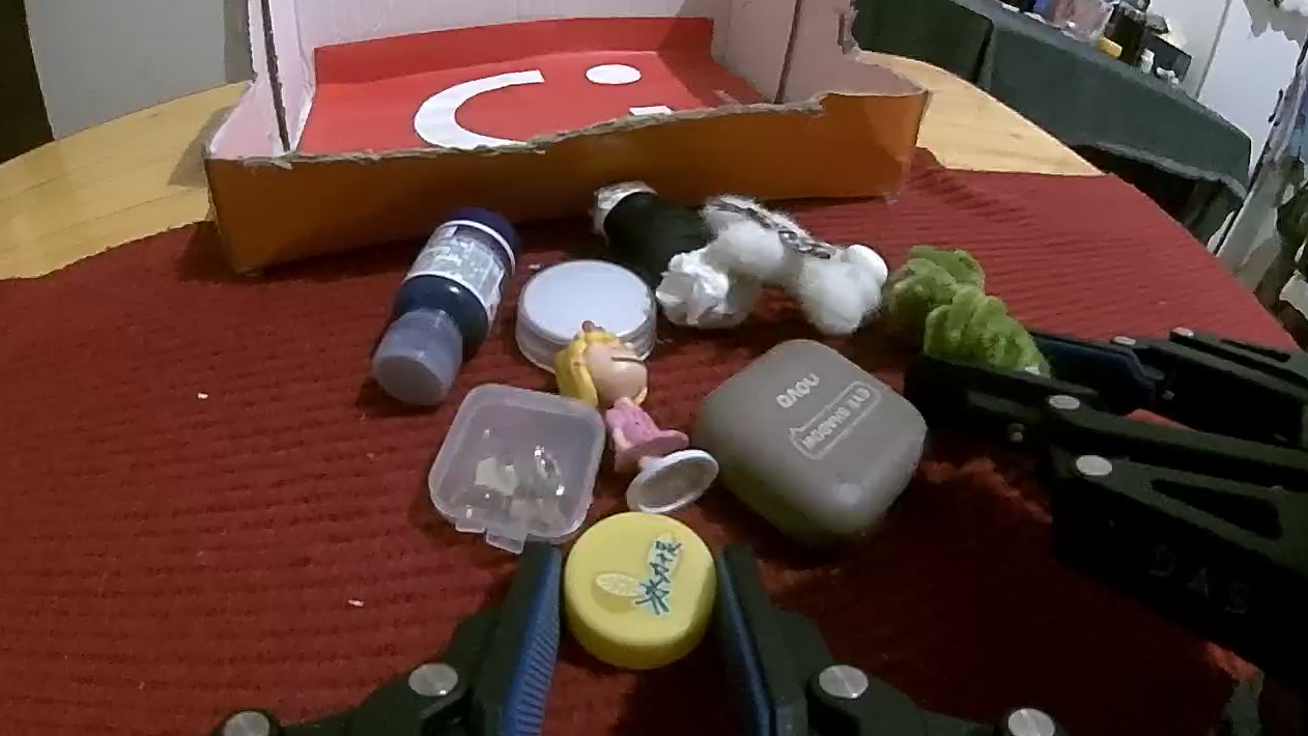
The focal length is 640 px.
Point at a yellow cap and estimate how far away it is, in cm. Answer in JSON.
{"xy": [641, 592], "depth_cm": 11.1}
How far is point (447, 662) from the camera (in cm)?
8.1
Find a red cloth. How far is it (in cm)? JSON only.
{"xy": [116, 469], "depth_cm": 13.1}
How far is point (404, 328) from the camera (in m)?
0.147
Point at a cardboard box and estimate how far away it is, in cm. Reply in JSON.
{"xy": [562, 199], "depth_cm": 20.2}
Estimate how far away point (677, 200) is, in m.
0.223
